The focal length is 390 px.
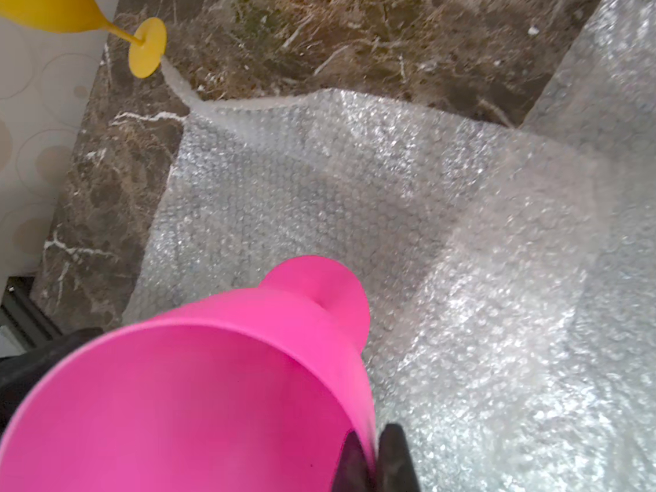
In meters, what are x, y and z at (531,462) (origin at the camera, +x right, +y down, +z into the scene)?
(0.130, 0.127, 0.239)

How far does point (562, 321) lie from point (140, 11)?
60.2cm

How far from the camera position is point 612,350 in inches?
8.36

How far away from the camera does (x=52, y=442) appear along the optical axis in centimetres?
10.1

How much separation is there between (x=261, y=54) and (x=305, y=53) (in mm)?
59

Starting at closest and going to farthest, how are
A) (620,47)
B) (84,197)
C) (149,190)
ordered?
(620,47), (149,190), (84,197)

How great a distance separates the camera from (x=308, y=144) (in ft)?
1.185

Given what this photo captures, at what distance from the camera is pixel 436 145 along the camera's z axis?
11.24 inches

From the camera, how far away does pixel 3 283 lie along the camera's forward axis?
666 mm

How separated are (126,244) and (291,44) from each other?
1.004 feet

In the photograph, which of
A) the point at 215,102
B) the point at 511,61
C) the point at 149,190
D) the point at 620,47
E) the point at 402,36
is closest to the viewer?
the point at 620,47

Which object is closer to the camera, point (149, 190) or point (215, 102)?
point (215, 102)

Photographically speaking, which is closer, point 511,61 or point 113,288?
point 511,61

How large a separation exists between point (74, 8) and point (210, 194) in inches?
9.03

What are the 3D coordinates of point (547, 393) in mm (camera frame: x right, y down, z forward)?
(138, 86, 233)

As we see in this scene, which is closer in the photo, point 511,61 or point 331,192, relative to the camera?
point 511,61

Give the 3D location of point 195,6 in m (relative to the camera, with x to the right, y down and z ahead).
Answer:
(-0.156, -0.270, 0.478)

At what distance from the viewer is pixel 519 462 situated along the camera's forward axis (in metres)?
0.244

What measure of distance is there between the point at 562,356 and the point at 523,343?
0.93 inches

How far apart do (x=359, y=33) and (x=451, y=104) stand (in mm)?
116

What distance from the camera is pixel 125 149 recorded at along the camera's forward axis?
1.749 feet

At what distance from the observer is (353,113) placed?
0.312 metres

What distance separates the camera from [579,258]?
0.227 meters
